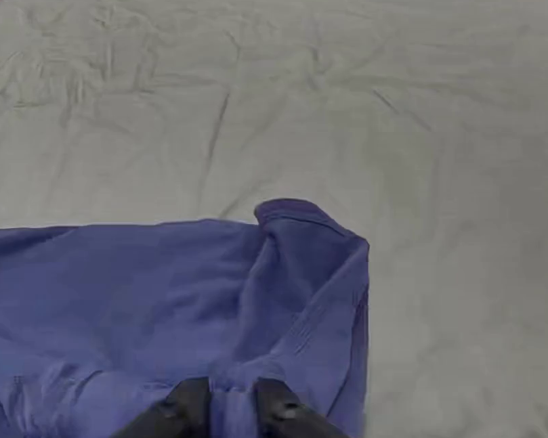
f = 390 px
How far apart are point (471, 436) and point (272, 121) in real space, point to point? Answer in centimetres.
28.8

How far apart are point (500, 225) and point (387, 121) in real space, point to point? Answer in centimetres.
13.3

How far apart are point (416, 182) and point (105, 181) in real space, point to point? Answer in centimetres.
26.2

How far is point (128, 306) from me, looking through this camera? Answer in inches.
9.1

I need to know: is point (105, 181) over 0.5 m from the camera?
No.

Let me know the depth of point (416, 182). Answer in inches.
11.2

